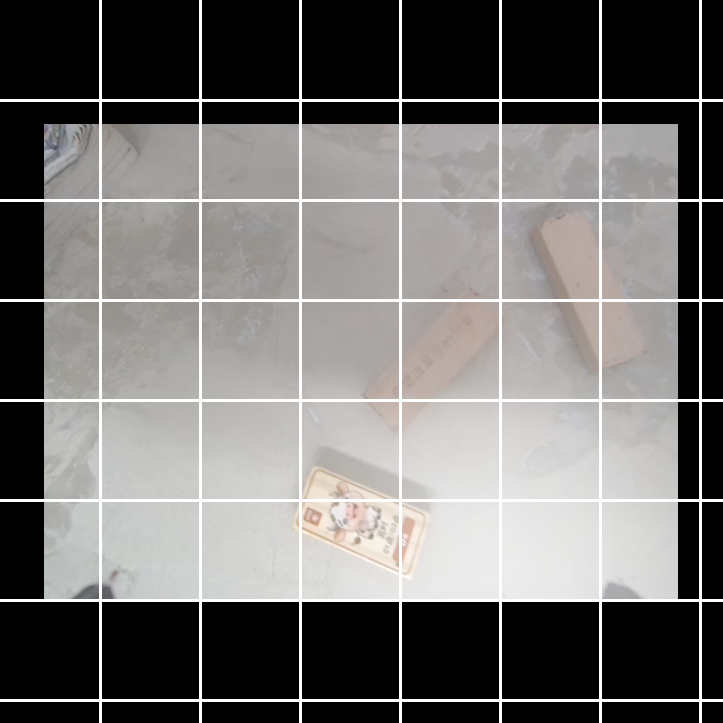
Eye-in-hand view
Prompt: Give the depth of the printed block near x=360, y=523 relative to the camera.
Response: 22.9 cm.

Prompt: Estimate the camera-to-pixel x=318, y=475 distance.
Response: 23.6 cm.

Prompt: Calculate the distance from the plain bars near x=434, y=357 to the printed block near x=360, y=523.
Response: 8.1 cm.

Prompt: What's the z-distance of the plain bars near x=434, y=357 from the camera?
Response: 24.0 cm.

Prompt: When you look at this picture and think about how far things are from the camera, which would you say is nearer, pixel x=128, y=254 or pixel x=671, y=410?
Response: Pixel x=671, y=410.

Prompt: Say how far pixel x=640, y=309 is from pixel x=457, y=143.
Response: 12.9 cm.

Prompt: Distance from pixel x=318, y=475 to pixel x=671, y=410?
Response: 17.2 cm.

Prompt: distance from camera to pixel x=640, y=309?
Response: 24.9 cm.

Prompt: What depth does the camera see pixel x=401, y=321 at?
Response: 26.1 cm.

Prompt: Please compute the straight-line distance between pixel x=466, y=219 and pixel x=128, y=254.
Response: 19.5 cm.

